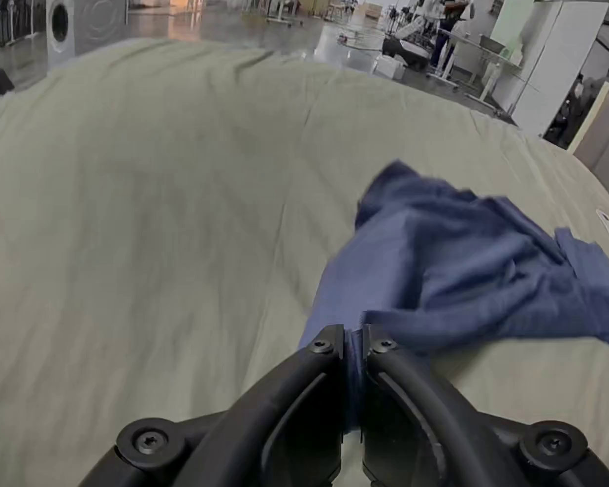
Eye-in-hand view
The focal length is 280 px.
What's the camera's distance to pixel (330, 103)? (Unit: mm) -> Close to 503 millimeters.
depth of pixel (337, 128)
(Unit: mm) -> Around 435 millimeters.
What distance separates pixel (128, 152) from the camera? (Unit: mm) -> Around 310 millimeters.
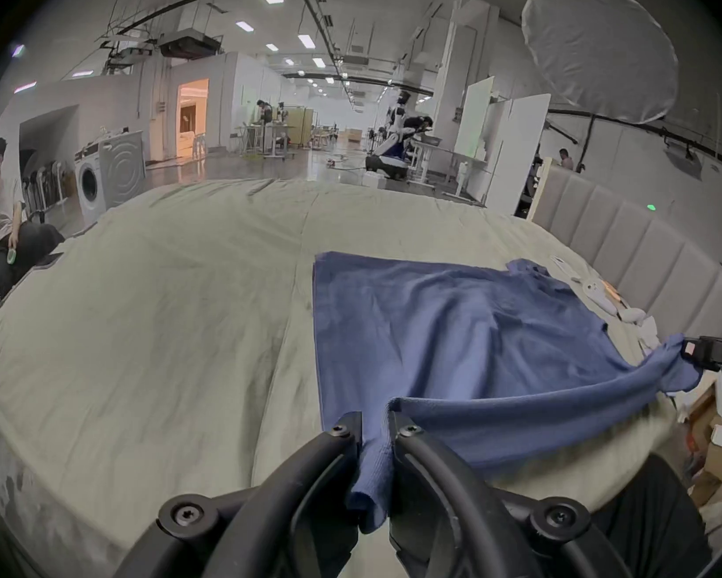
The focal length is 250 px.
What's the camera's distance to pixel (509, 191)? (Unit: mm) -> Close to 2613 millimeters.
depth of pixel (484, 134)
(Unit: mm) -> Around 3249 millimeters.
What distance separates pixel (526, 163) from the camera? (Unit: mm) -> Around 2211 millimeters.
